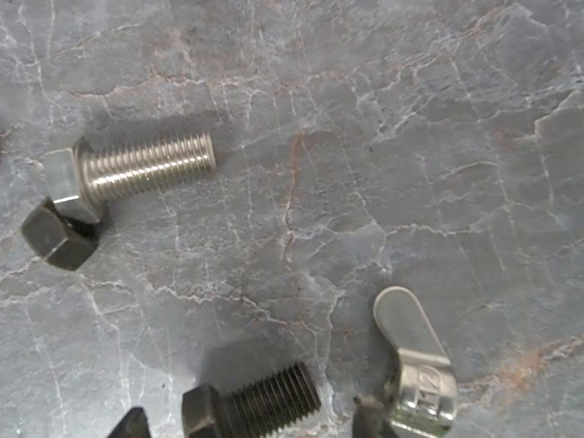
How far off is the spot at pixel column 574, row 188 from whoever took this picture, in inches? about 5.3 inches
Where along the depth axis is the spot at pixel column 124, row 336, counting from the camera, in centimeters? about 12.6 centimeters
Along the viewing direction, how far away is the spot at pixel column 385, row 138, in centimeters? about 13.2 centimeters
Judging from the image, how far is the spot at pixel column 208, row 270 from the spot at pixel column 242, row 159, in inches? about 1.5 inches
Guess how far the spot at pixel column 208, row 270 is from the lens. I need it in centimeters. about 12.8 centimeters
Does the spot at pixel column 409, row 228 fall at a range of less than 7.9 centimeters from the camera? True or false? false
